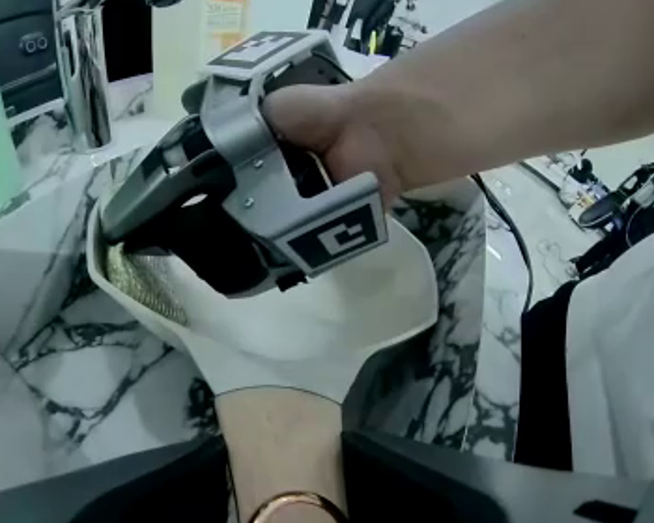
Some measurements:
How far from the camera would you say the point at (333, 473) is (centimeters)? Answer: 8.4 cm
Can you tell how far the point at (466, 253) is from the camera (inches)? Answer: 9.7 in
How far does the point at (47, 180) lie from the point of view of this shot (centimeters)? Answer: 17.5 cm
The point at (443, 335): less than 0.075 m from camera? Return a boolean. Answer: False
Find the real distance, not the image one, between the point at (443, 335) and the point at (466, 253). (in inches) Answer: 3.6 in
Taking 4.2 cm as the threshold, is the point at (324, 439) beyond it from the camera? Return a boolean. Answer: True
